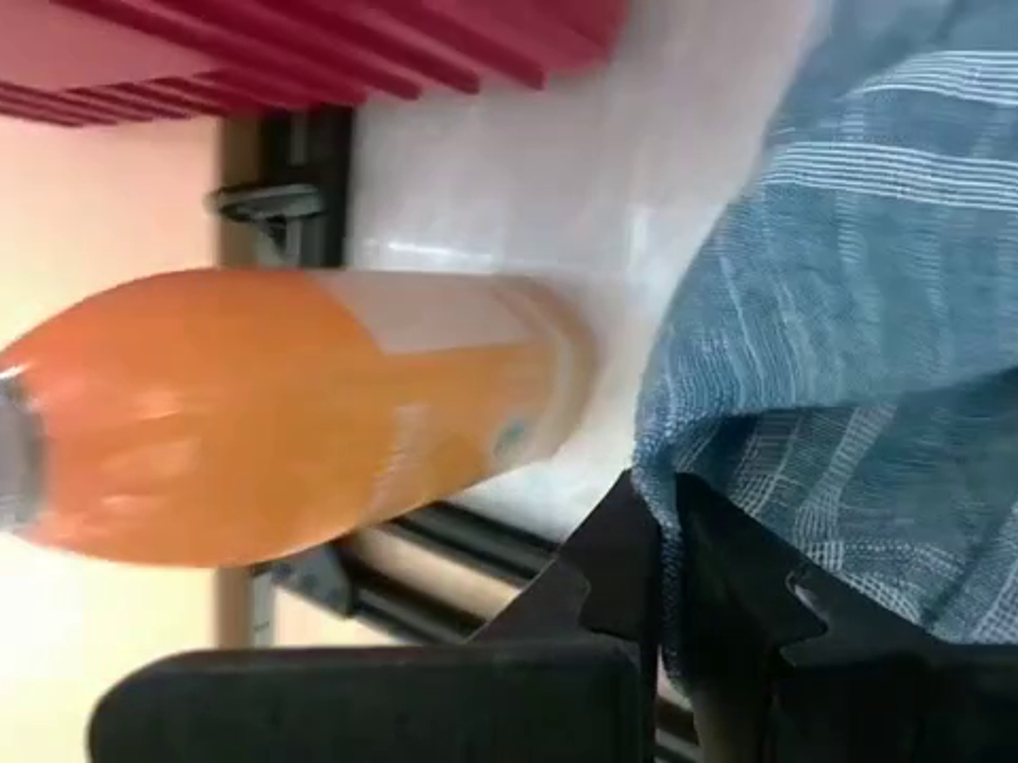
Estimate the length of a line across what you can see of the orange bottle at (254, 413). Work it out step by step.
Real size ≈ 7.9 cm
Edge pixels: (254, 270), (254, 562)
Size in pixels = 562 - 270 = 292 px
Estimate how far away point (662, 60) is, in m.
0.259
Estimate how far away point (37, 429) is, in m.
0.141
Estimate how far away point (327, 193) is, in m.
0.338
